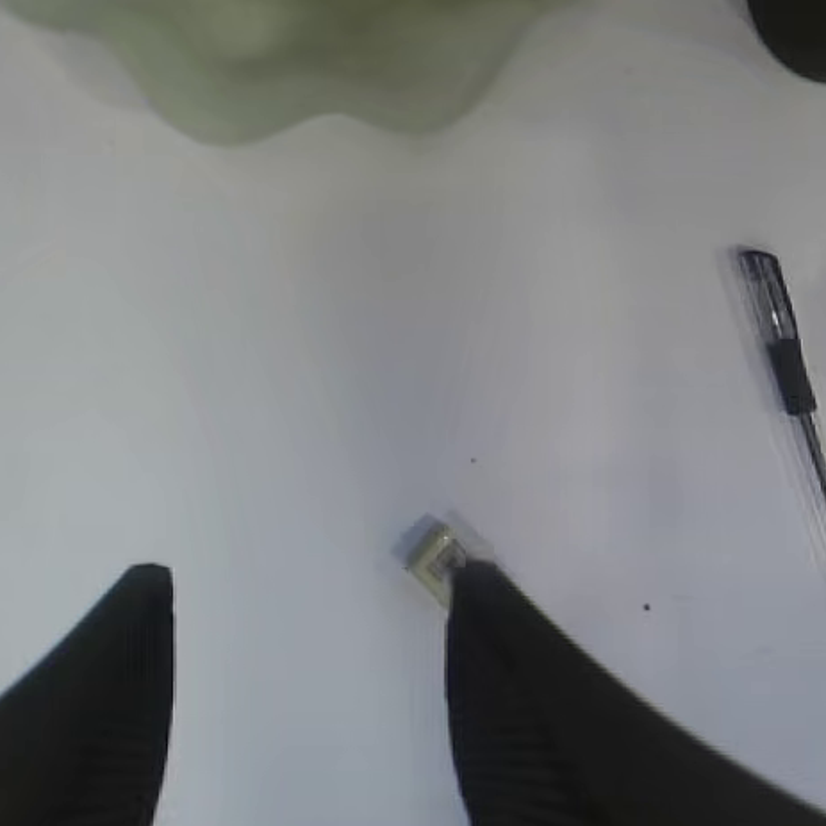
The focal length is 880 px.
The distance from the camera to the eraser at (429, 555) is 331 mm.
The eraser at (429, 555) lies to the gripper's right.
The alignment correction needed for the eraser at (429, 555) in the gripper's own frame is 47 mm right and 102 mm down.
